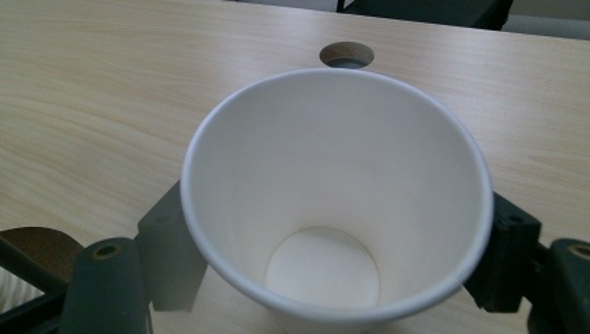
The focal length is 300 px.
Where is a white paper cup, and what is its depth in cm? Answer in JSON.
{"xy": [337, 184], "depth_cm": 11.0}
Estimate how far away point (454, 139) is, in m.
0.07
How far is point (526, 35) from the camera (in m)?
0.28
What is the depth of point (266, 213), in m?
0.11
